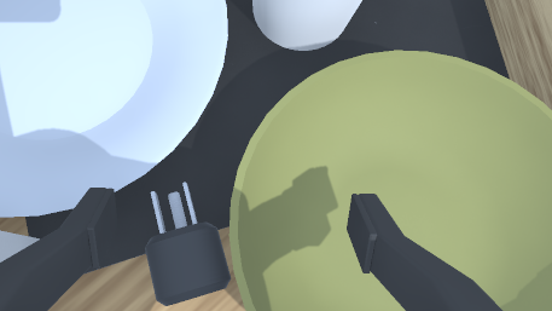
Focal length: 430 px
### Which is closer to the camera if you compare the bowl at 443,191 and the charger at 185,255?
Of the bowl at 443,191 and the charger at 185,255, the camera is closer to the charger.

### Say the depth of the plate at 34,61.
Looking through the camera, the plate at 34,61 is about 19.6 cm away.

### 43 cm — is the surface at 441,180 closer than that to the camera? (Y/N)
Y

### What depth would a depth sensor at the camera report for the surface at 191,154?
The surface at 191,154 appears at a camera distance of 19.5 cm.

